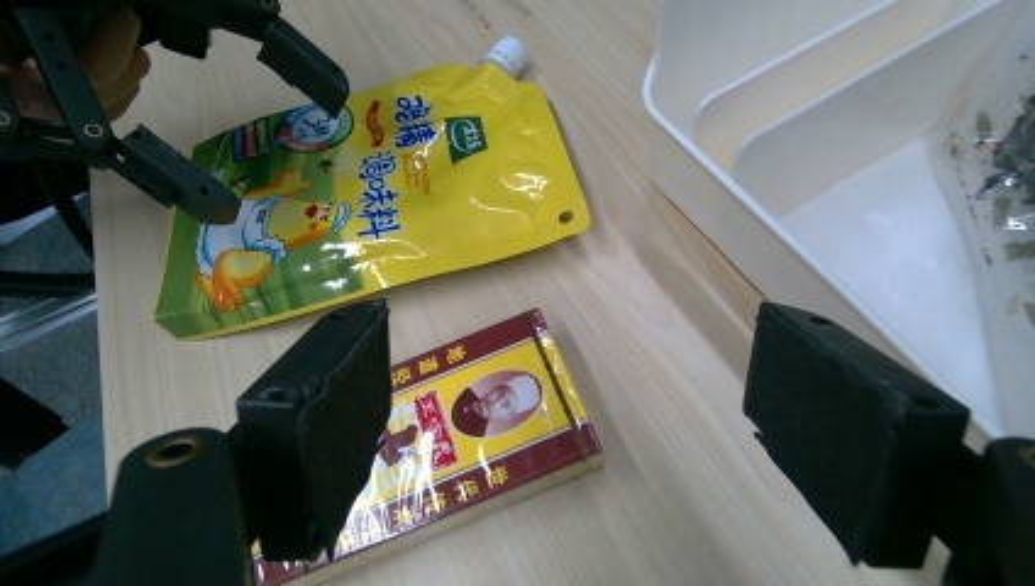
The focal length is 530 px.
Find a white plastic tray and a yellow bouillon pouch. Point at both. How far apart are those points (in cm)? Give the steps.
White plastic tray: at (770, 145), depth ~ 18.0 cm
Yellow bouillon pouch: at (403, 189), depth ~ 25.1 cm
Gap in the image plane ~ 14.0 cm
Depth gap = 25.1 - 18.0 = 7.1 cm
Distance = sqrt(gap in the image plane**2 + depth gap**2) = sqrt(14.0**2 + 7.1**2) = 15.7 cm
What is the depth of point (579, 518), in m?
0.184
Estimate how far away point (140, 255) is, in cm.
28.6
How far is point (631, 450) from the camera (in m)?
0.193
